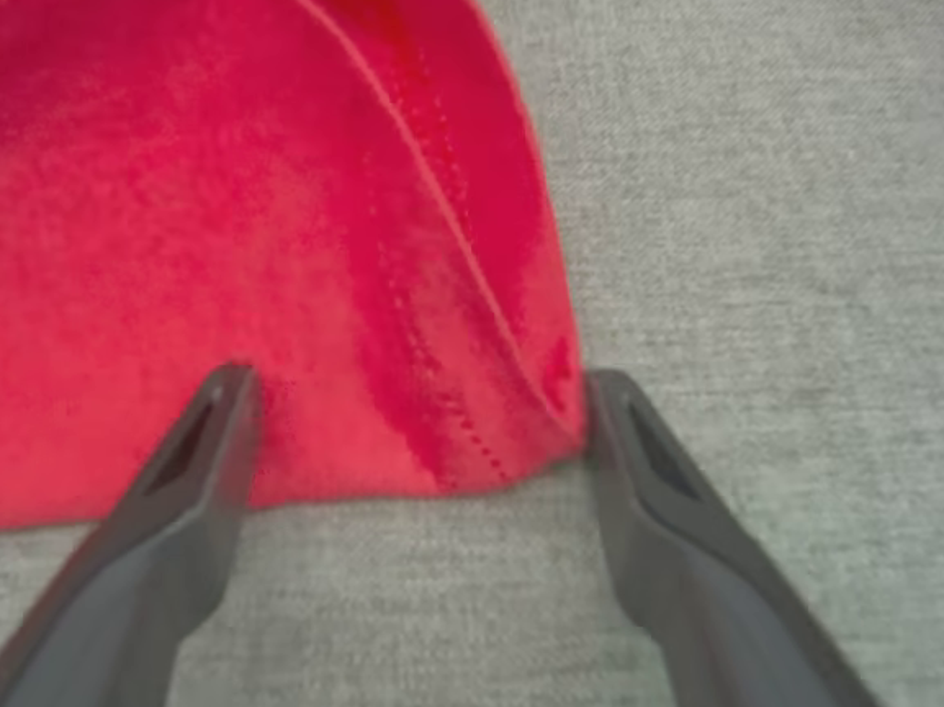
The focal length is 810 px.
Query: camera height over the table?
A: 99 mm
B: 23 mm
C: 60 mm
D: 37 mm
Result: A: 99 mm
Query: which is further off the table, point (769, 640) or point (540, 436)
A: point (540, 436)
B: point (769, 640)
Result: B: point (769, 640)
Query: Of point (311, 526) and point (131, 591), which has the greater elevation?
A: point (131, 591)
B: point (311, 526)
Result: A: point (131, 591)
